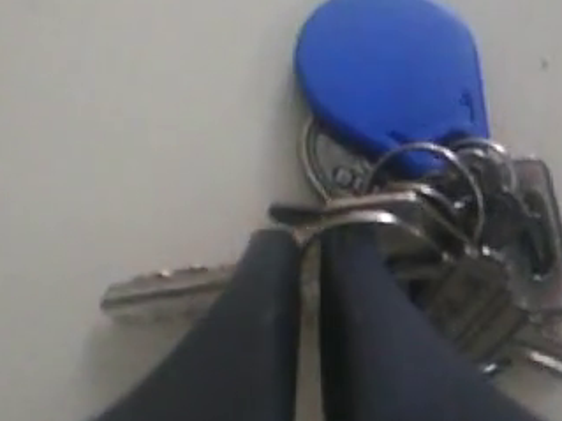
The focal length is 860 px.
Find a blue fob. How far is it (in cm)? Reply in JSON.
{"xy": [390, 73], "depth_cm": 14.3}
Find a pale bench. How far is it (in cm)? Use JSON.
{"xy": [23, 0], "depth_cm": 15.7}
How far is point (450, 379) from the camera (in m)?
0.081
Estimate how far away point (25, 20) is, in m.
0.156
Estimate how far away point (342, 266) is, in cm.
11.0
